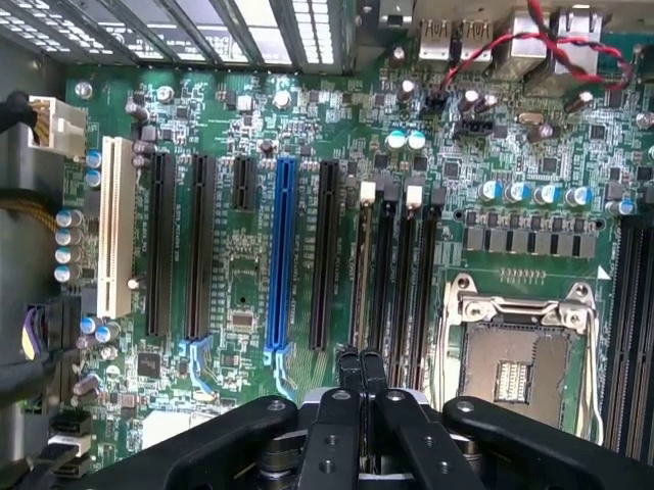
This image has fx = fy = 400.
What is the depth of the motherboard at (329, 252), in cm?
19.4
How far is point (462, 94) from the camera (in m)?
0.189
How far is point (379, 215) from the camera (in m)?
0.193
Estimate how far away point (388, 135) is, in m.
0.192
